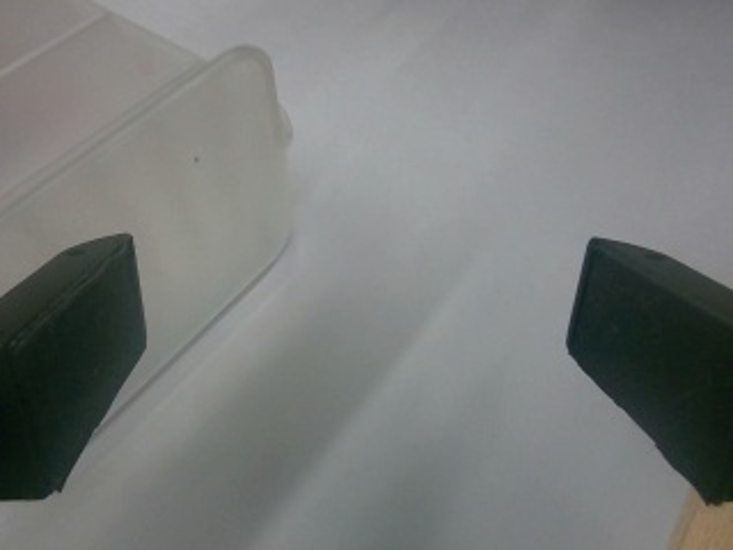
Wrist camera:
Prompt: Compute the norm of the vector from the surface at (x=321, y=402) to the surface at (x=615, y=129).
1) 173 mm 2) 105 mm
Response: 1

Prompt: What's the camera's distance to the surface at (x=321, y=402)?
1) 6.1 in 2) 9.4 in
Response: 1

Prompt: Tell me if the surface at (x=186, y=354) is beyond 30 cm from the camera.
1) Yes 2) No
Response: 2

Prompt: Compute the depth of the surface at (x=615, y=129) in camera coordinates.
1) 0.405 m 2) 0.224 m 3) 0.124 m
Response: 2

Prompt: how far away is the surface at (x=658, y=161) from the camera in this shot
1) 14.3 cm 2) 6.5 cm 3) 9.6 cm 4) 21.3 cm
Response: 4

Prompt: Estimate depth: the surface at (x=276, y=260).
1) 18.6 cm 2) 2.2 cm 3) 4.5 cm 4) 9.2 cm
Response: 1

